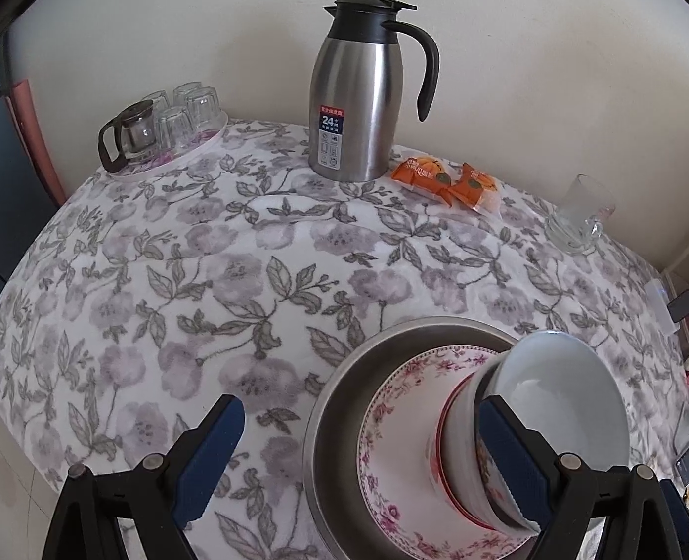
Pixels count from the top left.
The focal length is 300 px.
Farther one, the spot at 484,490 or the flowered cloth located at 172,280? Comparing the spot at 484,490 with the flowered cloth located at 172,280, the object at greater depth is the flowered cloth located at 172,280.
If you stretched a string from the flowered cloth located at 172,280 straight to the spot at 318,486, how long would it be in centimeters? Between the flowered cloth located at 172,280 and the spot at 318,486, the distance is 27.2 cm.
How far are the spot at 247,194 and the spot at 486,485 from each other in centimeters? Measured point to point, the spot at 247,194 and the spot at 486,485 are 42.2 cm apart.
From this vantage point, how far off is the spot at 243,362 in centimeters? In this image, the depth of the spot at 243,362 is roughly 26.6 cm.
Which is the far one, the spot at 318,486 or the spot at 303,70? As for the spot at 318,486 and the spot at 303,70, the farther away is the spot at 303,70.
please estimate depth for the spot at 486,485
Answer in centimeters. The estimated depth of the spot at 486,485 from the camera is 10.4 cm.
